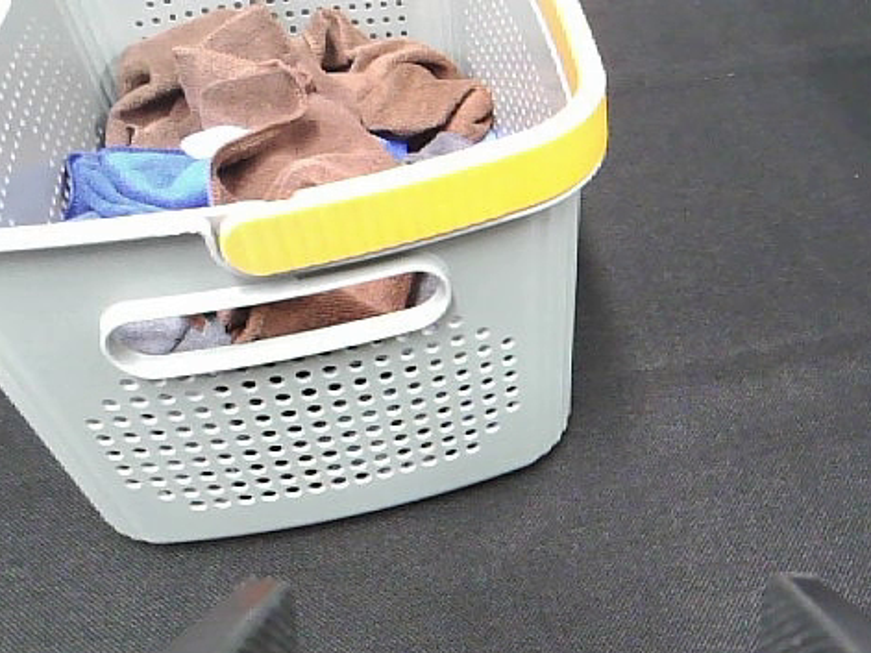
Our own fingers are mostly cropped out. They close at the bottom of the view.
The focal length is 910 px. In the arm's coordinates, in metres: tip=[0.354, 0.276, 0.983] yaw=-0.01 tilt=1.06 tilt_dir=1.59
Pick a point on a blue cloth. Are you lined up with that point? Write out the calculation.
Blue cloth: at (130, 176)
Going straight down, the gripper lands: below the image
Gap right in the image ≈ -0.214 m
Gap up in the image ≈ 0.352 m
Image right, in the arm's axes = (cos(yaw), sin(yaw)) = (cos(-0.01), sin(-0.01)) = (1.000, -0.010)
Image up, in the arm's axes = (-sin(yaw), cos(yaw)) = (0.010, 1.000)
Move = gap right · image right + gap up · image up = -0.214 · (1.000, -0.010) + 0.352 · (0.010, 1.000) = (-0.210, 0.354) m
Target = tip + move = (0.354, 0.276) + (-0.210, 0.354) = (0.144, 0.630) m
Distance to move = √((-0.210)² + 0.354²) = 0.412 m
Lined up (within 0.02 m)? 0.412 ≥ 0.02, so no
